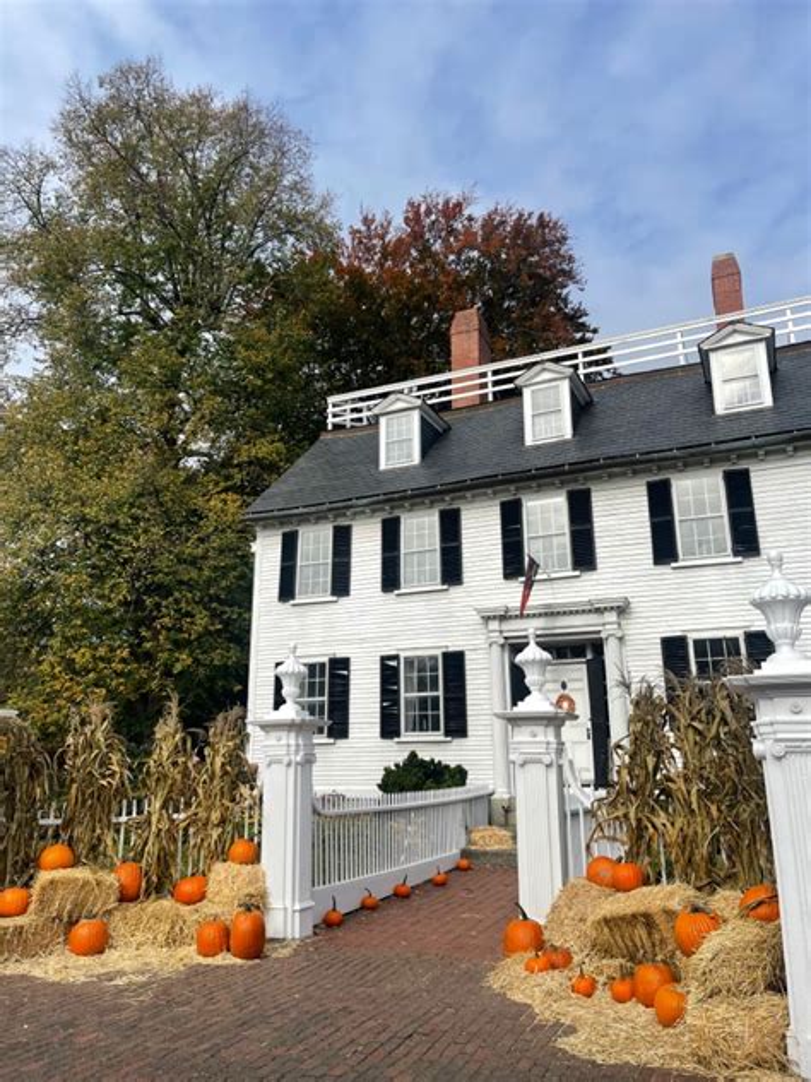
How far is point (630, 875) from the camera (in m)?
5.27
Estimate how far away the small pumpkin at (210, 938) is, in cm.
595.3
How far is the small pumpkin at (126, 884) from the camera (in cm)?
651.6
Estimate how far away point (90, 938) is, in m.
5.98
